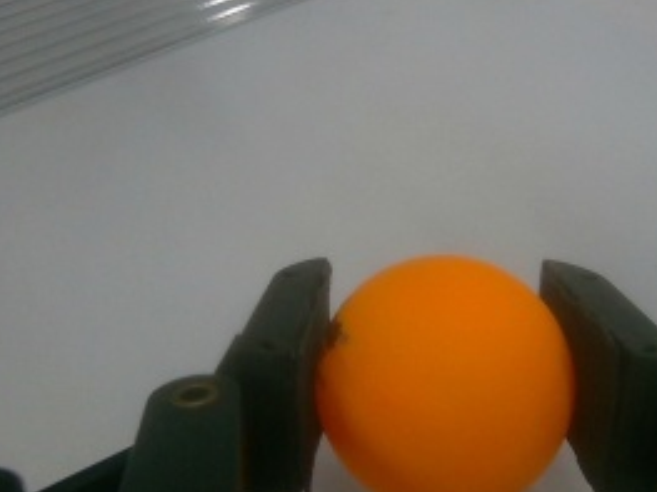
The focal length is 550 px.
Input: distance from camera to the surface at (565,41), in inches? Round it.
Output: 8 in.
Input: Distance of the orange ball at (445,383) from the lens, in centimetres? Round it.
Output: Approximately 6 cm.
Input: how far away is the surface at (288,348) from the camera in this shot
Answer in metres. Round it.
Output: The camera is 0.07 m from the surface at (288,348).
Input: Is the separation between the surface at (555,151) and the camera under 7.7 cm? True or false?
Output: False.
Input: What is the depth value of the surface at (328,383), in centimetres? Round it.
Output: The surface at (328,383) sits about 7 cm away.
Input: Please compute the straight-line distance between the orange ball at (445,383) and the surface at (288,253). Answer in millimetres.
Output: approx 93 mm
